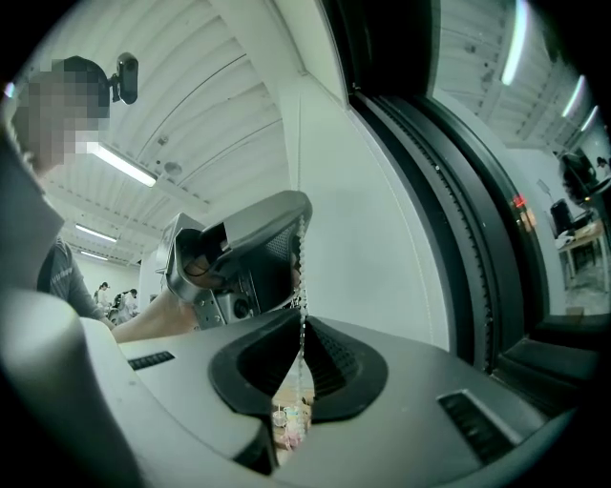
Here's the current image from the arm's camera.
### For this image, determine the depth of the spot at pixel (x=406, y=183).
That's 9.0 in.

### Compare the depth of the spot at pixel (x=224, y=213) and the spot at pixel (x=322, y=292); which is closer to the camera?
Going with the spot at pixel (x=322, y=292).

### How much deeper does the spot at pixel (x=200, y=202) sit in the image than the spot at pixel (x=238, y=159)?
19.8 in behind.

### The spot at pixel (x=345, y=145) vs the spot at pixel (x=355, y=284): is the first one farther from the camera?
yes

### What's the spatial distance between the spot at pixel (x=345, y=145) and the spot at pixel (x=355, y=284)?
Around 13.0 in.

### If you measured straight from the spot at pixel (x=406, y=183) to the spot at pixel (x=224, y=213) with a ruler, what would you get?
Somewhere around 89.0 in.

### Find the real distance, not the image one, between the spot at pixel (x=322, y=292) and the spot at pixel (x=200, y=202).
They're about 97.0 in apart.

